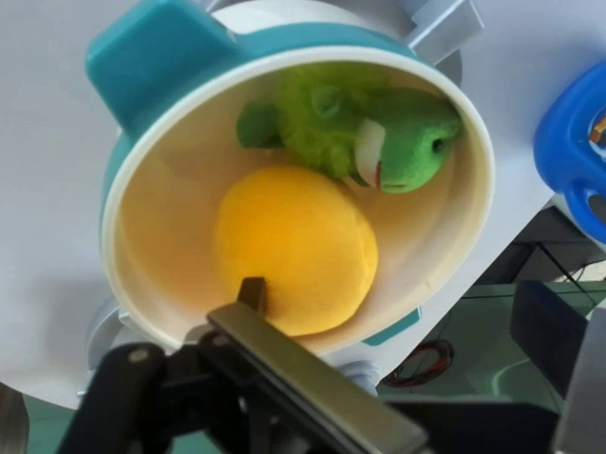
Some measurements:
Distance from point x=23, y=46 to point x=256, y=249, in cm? approximately 11.1 centimetres
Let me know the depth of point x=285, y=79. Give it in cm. approximately 14.0 centimetres
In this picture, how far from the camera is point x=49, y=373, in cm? approximately 28.2 centimetres
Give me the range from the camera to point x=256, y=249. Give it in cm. approximately 15.8 centimetres
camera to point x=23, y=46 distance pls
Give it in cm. approximately 16.6 centimetres
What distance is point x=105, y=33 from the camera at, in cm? approximately 10.0 centimetres
